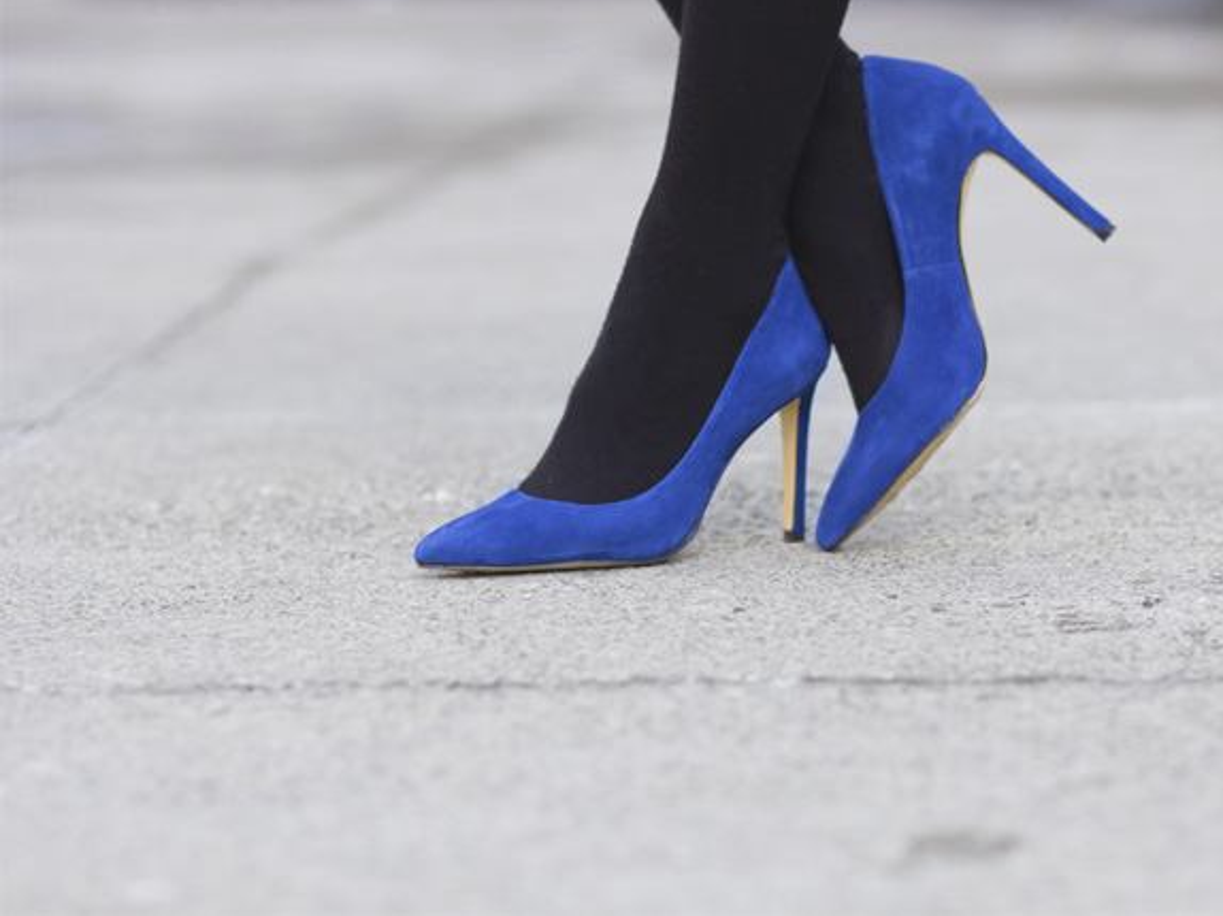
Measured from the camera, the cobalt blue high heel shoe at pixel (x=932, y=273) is 1.4 meters away.
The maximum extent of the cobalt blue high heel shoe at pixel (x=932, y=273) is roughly 0.2 meters.
